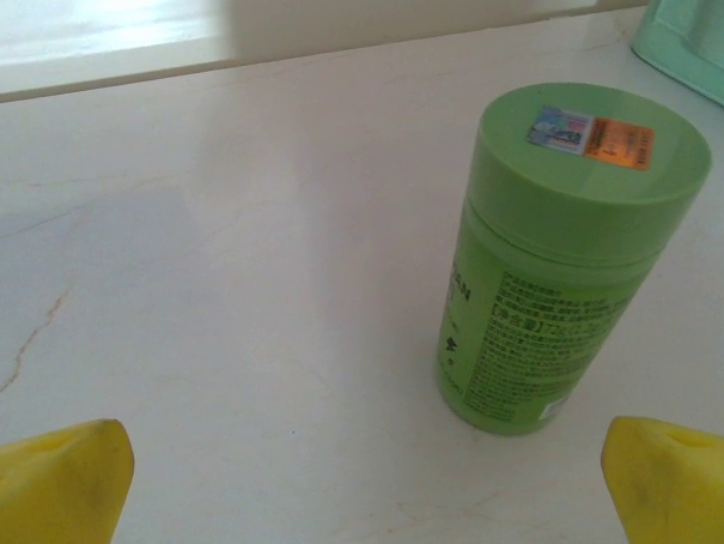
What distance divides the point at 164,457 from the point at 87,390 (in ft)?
0.150

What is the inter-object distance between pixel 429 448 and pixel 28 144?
1.041ft

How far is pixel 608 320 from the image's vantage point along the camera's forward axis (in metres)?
0.117

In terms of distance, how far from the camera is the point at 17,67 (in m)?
0.364

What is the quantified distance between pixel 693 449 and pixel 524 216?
1.99 inches

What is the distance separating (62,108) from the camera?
1.104 ft

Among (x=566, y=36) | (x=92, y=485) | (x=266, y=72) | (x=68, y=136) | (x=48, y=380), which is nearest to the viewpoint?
(x=92, y=485)

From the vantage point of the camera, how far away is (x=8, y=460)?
0.074 meters

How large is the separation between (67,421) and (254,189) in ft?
0.477

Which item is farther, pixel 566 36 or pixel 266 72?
pixel 566 36

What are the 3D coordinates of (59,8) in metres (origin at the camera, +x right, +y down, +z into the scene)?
(-0.228, -0.198, 0.347)

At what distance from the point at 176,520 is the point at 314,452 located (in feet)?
0.157

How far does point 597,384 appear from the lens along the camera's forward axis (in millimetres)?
178

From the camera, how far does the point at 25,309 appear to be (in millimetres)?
209

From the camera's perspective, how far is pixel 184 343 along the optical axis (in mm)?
195

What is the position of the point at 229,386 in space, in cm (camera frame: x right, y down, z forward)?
(-5.1, 4.4, 18.1)

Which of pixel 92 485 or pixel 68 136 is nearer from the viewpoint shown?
pixel 92 485

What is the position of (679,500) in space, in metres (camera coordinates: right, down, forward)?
(0.050, 0.036, 0.074)

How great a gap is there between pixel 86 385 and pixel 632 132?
0.200 meters

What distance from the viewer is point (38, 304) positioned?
211 millimetres

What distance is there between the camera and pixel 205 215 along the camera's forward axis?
25.1 centimetres

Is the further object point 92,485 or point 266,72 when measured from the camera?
point 266,72

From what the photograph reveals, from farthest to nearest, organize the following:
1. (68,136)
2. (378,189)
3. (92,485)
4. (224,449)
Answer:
1. (68,136)
2. (378,189)
3. (224,449)
4. (92,485)
